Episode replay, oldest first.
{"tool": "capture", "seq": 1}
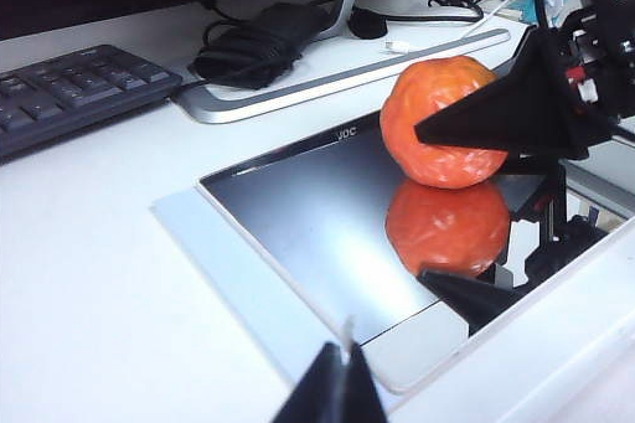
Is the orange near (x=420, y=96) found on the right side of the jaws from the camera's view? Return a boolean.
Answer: true
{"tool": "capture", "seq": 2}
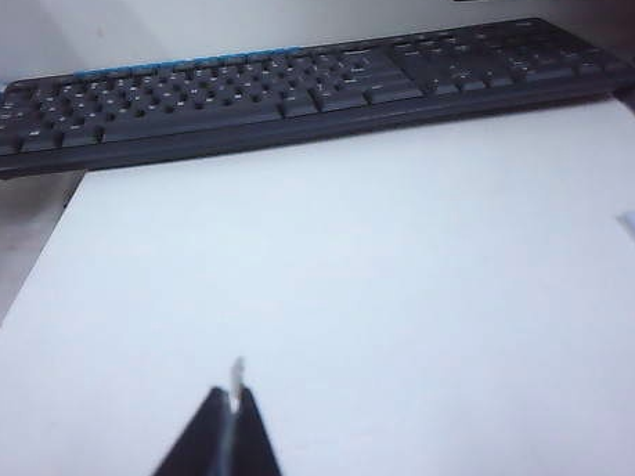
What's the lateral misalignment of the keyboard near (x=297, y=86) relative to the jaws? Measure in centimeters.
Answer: right 0.8
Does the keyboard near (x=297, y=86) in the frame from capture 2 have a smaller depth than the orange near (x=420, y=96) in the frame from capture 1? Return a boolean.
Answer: false
